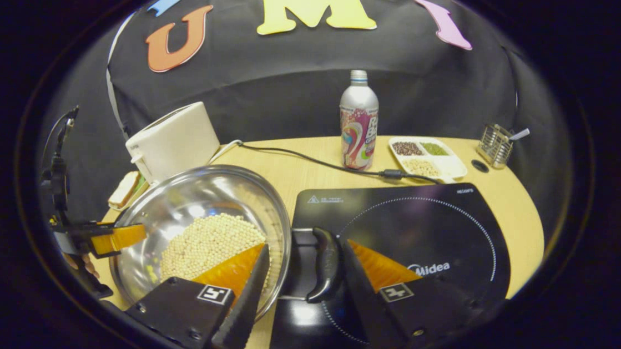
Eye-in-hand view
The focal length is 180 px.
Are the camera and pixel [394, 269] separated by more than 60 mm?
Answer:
Yes
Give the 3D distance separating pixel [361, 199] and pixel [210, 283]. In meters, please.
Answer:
Looks like 0.181 m.
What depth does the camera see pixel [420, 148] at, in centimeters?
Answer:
About 34.5 cm.
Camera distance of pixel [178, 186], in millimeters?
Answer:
226 mm, roughly.
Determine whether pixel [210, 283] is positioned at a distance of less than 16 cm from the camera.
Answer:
Yes
